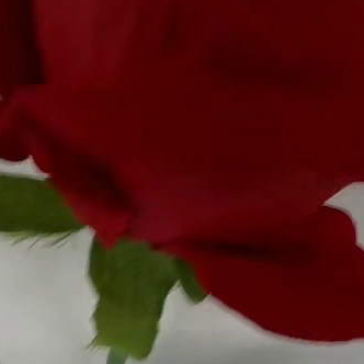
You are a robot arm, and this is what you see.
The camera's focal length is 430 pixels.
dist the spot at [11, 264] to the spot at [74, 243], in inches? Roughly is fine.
1

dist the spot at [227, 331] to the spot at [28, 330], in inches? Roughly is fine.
3

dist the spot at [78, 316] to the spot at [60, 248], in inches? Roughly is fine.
1

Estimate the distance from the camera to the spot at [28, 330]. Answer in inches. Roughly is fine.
6

